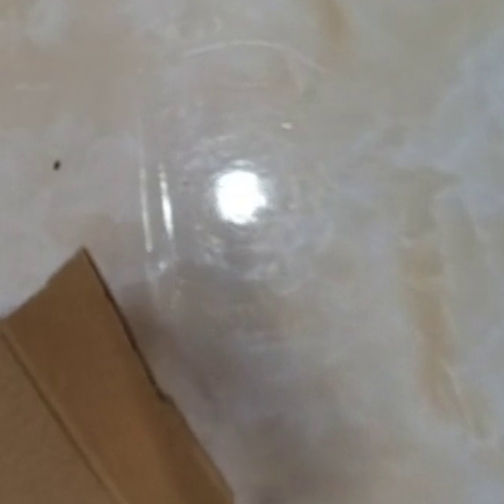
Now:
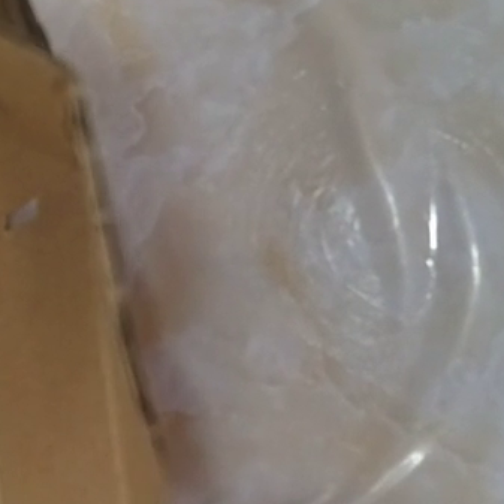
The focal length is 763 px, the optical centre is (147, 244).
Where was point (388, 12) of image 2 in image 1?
[224, 314]
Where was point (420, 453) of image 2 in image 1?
out of view
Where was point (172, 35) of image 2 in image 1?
out of view
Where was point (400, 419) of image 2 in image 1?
out of view
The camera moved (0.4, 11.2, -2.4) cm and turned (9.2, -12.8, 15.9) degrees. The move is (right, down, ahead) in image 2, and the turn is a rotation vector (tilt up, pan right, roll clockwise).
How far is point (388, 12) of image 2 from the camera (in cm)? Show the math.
Same point in image 1: (224, 314)
Lens distortion: too large to triangulate
Depth by eye ≈ 22.5 cm
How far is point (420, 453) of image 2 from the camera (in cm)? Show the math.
Same point in image 1: out of view, so can't triangulate
Depth by eye ≈ 20.1 cm
